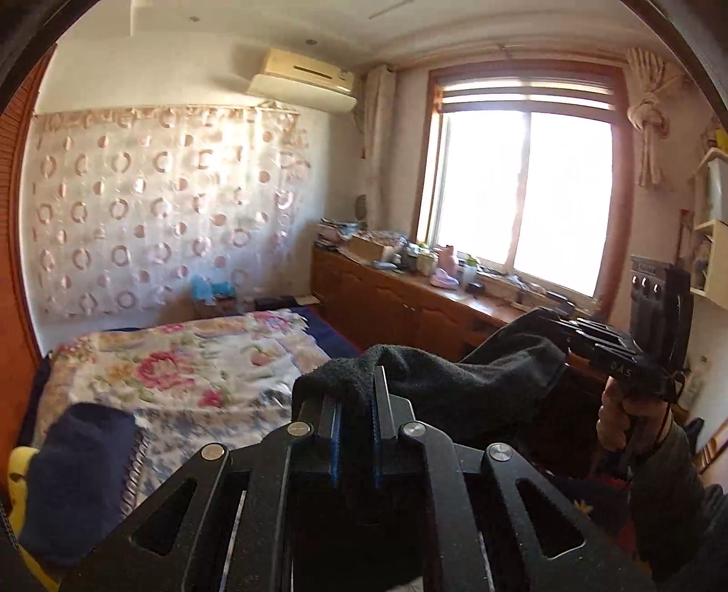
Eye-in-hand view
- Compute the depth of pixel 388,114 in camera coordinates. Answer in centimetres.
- It's about 181.5 cm away.
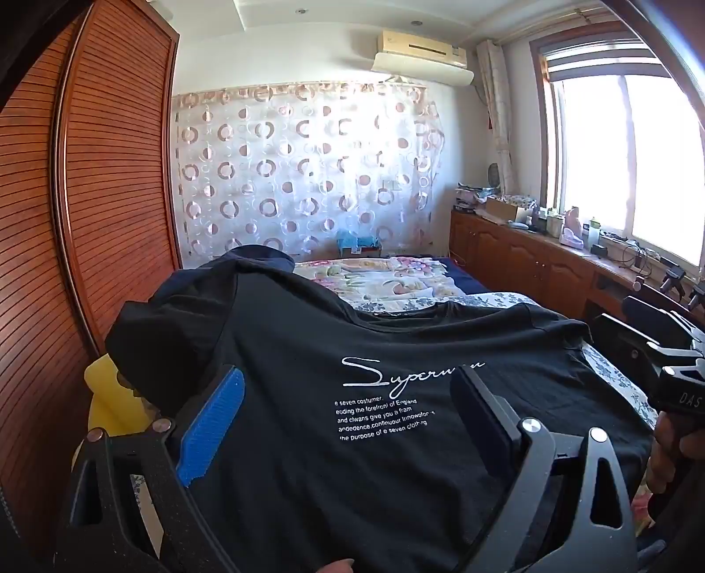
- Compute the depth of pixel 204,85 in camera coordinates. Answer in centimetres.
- It's about 138.4 cm away.
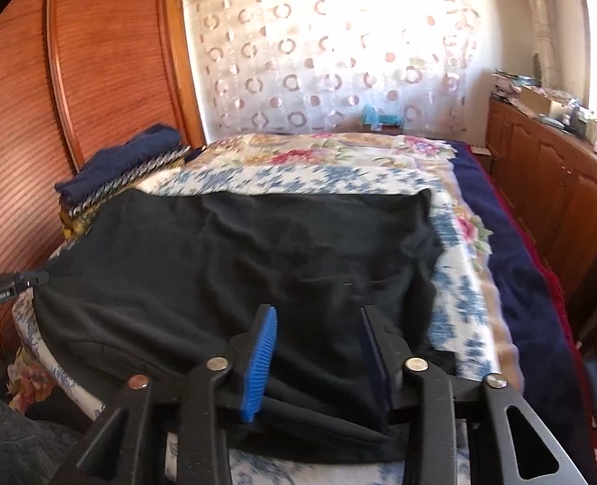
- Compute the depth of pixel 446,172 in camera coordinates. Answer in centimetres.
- It's about 111.7 cm away.
